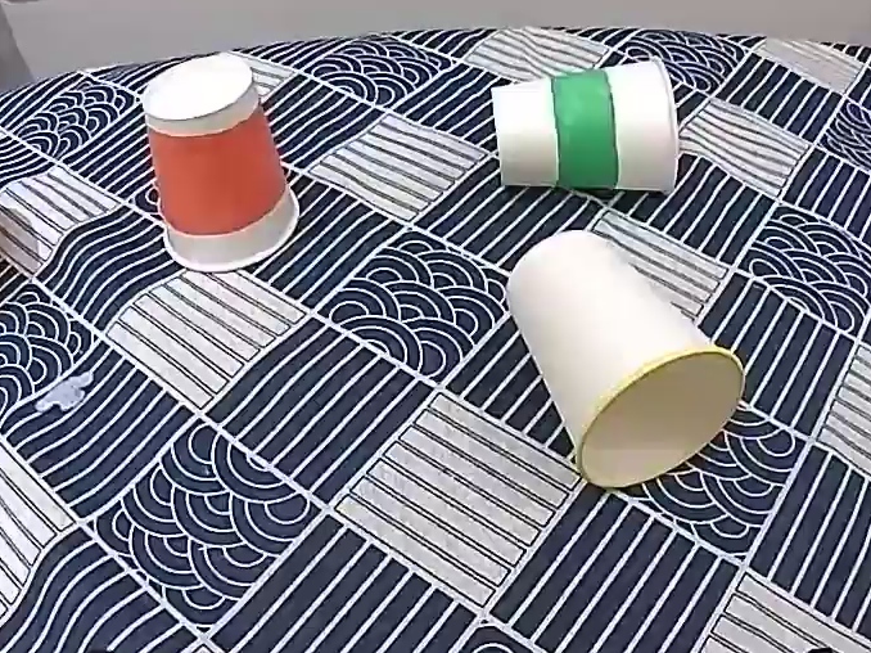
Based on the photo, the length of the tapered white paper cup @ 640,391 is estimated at 10.6 cm.
